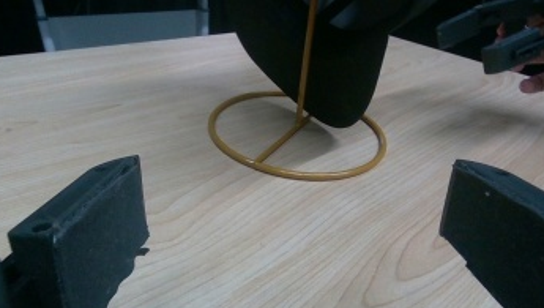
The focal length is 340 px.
Question: Next, the distance between point <448, 71> and the cap seen at <314, 45>. Tell me briefly.
Answer: Somewhere around 35.7 cm.

Question: Need depth of the cap seen at <314, 45> from the camera. Answer in a sentence.
Answer: Its depth is about 26.6 cm.

Question: Tell me if point <324, 120> is nearer to the camera than 65 cm.
Answer: yes

Question: How far into the scene is point <130, 106>, counting from the camera? Tell me briefly.
Answer: 32.8 cm.

Question: Tell me the distance between the camera and point <511, 19>. Answer in a sentence.
Answer: The depth is 33.3 cm.

Question: Work out how far point <104, 190> is from the camera's viewpoint. Answer in a sentence.
Answer: I'd say 7.5 cm.

Question: Tell me: point <379, 52> or point <410, 60>, which is nearer the camera? Answer in a sentence.
Answer: Pretty sure it's point <379, 52>.

Question: What is the Euclidean distance between point <104, 190> and point <130, 106>? Tell me briefly.
Answer: ~27.7 cm

